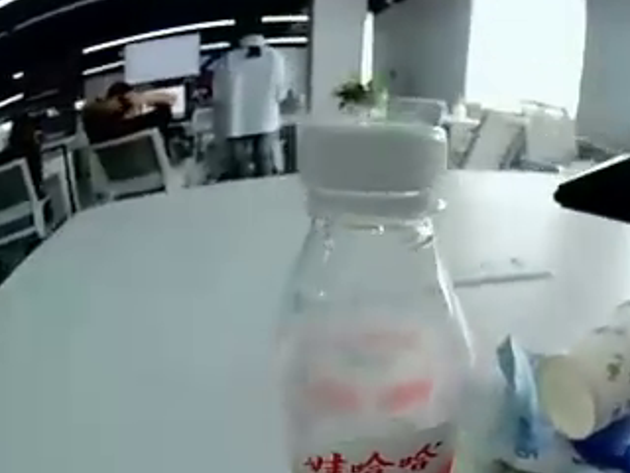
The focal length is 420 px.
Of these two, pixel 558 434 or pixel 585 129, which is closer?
pixel 558 434

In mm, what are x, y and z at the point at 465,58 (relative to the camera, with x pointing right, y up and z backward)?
(1543, 2085, -4196)

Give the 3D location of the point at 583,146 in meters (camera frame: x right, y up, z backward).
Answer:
(1.622, 0.663, -2.209)

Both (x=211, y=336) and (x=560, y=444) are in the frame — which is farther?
(x=211, y=336)

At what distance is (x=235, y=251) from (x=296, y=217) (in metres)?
0.141

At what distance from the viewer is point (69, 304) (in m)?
0.429

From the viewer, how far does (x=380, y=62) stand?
20.379ft

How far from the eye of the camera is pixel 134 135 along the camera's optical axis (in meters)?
2.220

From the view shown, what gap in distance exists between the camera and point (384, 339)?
3.52 inches

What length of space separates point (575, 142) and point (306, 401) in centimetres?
258.3

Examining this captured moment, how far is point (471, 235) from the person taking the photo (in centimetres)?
54.6

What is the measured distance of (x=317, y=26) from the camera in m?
5.355

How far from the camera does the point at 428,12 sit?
4.857 m

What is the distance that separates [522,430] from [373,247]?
0.180 m

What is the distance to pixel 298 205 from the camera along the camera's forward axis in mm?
709

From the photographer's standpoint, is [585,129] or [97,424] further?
[585,129]

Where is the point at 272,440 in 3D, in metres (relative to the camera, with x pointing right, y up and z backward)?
(-0.028, -0.118, -0.226)

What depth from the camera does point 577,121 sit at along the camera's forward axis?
2569mm

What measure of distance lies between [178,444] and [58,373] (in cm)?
16.4

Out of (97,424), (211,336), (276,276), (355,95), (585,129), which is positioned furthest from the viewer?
(355,95)

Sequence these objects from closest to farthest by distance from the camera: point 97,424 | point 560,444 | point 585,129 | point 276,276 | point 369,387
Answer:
point 369,387
point 560,444
point 97,424
point 276,276
point 585,129

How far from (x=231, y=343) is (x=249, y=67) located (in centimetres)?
250.3

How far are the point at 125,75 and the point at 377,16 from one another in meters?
4.760
